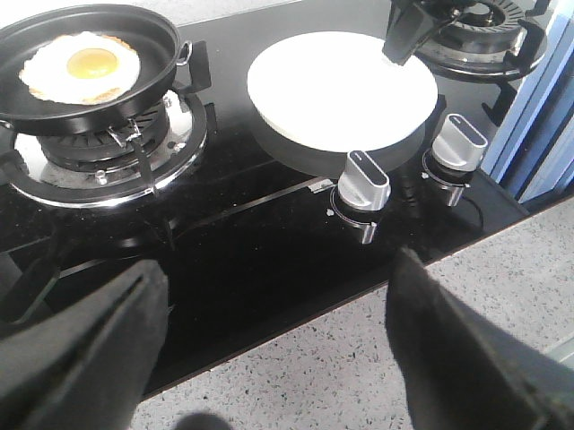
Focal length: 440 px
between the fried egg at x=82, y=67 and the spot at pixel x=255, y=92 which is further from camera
The spot at pixel x=255, y=92

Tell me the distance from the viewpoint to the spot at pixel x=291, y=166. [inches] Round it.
Around 15 inches

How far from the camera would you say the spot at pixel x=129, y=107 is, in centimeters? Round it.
Around 31 centimeters

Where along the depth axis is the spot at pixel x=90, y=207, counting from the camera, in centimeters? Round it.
Around 34 centimeters

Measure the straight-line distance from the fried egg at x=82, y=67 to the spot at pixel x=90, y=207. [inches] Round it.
Around 4 inches

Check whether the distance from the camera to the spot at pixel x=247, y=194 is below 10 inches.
No

